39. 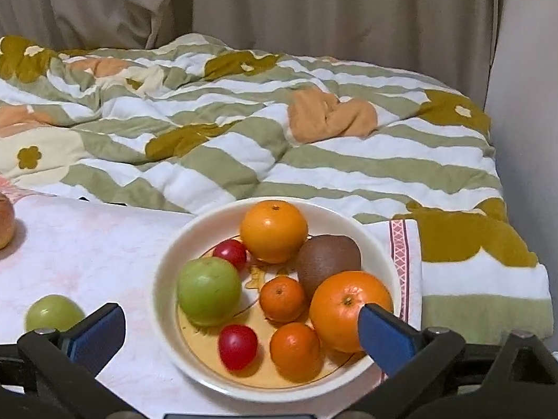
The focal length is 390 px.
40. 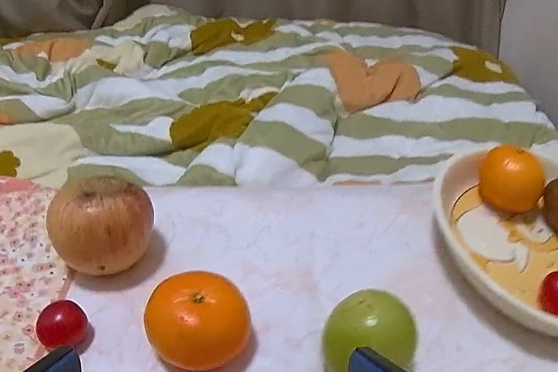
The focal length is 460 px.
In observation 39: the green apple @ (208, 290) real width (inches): 2.0
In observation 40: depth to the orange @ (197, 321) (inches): 9.3
